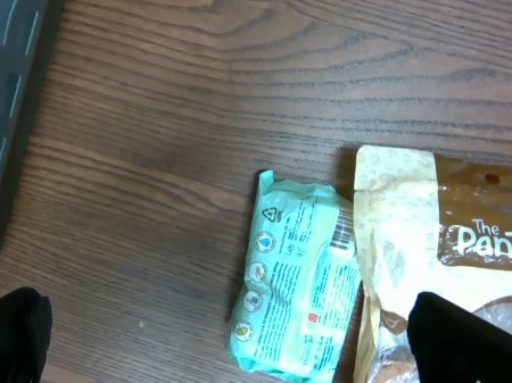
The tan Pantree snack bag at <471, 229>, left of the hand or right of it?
Right
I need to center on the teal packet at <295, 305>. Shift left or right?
Right
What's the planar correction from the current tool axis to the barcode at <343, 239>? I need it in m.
Right: 0.073 m; down: 0.061 m
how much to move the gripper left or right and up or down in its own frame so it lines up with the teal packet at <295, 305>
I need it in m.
Right: 0.044 m; down: 0.096 m
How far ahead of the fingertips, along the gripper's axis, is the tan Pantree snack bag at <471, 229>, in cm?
9.1 cm
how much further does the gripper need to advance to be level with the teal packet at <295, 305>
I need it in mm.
98 mm
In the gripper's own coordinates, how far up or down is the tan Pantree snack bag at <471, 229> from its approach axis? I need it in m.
Down: 0.036 m
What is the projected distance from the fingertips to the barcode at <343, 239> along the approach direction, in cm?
11.7 cm
